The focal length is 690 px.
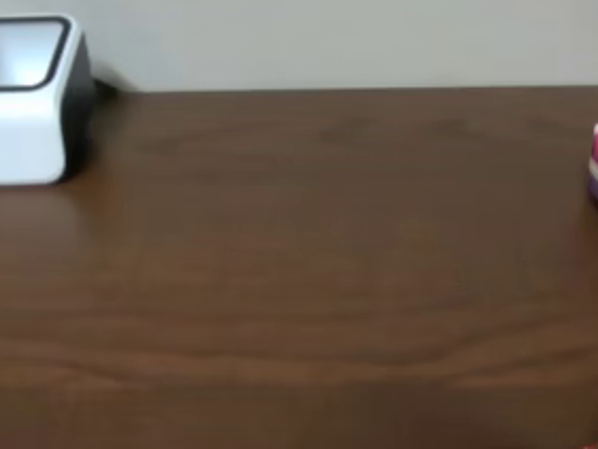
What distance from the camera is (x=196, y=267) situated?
1.319 ft

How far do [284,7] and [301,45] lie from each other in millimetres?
35

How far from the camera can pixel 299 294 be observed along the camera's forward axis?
1.243 feet

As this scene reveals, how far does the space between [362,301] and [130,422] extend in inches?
5.27

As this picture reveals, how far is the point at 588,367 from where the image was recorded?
12.92 inches

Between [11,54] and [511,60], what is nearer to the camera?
[11,54]

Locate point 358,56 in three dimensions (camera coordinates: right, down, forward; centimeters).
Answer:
(5.1, -14.2, 57.8)

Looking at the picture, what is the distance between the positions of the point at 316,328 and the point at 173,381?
0.248 ft

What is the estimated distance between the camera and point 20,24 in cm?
50.1

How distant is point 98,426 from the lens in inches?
12.18

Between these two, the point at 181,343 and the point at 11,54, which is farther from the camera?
the point at 11,54

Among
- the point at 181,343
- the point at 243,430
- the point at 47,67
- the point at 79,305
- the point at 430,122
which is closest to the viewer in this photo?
the point at 243,430

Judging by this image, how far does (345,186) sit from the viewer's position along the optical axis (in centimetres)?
47.1

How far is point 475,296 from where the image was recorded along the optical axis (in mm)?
372

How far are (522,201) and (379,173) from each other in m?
0.10

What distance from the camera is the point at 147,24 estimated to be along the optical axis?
57.1 cm

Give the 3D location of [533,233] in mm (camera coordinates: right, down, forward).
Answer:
(143, 5, 419)

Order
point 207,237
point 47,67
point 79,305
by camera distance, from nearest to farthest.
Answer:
point 79,305, point 207,237, point 47,67

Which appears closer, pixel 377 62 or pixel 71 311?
pixel 71 311

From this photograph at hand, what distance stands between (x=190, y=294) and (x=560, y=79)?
15.15 inches

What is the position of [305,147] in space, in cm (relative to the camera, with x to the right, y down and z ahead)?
(0.5, -5.8, 52.0)

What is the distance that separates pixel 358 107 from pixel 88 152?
0.22m

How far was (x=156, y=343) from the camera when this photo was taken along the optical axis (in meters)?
0.35
